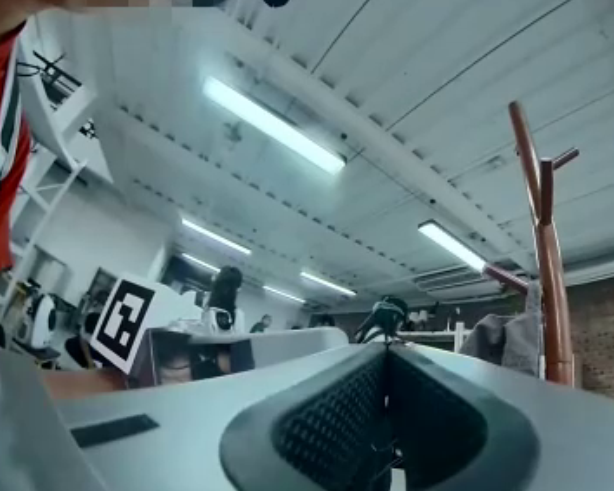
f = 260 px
1. How much more distant than the pole at (548,264) is the point at (477,307)? (Unit: feet) Roughly is fine.
Relative to the camera, the point at (477,307) is deeper than the pole at (548,264) by 12 feet.
2. What's the front-to-back distance from the point at (172,23) to the point at (455,314), relative to the camera? (Unit: feet) Roughly is fine.
How much farther the point at (455,314) is than the point at (172,23) from the camera: 9 feet.
3. how far is the pole at (548,264) from the point at (455,314) in real life
(Unit: feet) Roughly is fine.
Measured in 3D, the distance from the point at (455,314) to the pole at (548,264) is 15 feet.
4. i need the depth for the point at (172,224)
(Unit: feet) Roughly is fine.
The estimated depth of the point at (172,224) from the camera is 19 feet.
5. How far from the camera would you say the point at (219,198) is? (Unit: feet) Roughly is fine.
Along the camera's viewing axis, the point at (219,198) is 13 feet out.
